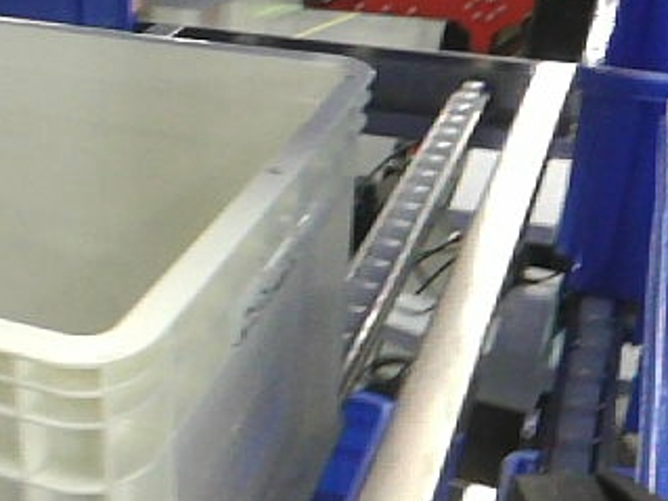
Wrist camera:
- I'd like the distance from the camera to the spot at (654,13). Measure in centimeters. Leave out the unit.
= 110.8
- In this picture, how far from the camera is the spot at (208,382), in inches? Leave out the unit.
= 14.4
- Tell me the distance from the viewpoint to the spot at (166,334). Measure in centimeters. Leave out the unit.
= 30.4
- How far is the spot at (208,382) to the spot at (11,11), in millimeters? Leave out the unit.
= 751
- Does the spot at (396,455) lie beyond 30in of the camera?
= No.
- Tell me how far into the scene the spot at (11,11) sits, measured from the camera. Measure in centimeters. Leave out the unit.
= 100.4
